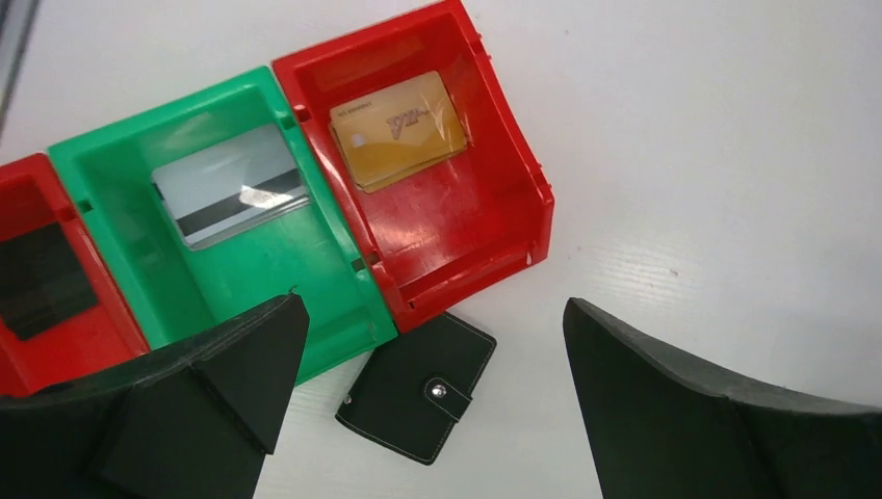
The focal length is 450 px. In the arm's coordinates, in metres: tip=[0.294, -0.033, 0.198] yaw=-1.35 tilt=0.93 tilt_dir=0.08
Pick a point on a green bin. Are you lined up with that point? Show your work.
Green bin: pixel (260, 260)
Where the gripper would land if it went straight down: (403, 288)
Error right in the picture ≈ -0.096 m
Error up in the picture ≈ 0.018 m
Picture right, in the arm's axes = (cos(yaw), sin(yaw)) = (cos(-1.35), sin(-1.35)) = (0.219, -0.976)
Picture up, in the arm's axes = (-sin(yaw), cos(yaw)) = (0.976, 0.219)
Move = error right × picture right + error up × picture up = -0.096 × (0.219, -0.976) + 0.018 × (0.976, 0.219) = (-0.003, 0.098) m
Target = tip + move = (0.294, -0.033) + (-0.003, 0.098) = (0.291, 0.065) m
Distance to move = √((-0.003)² + 0.098²) = 0.098 m
Lined up (within 0.02 m)? 0.098 ≥ 0.02, so no
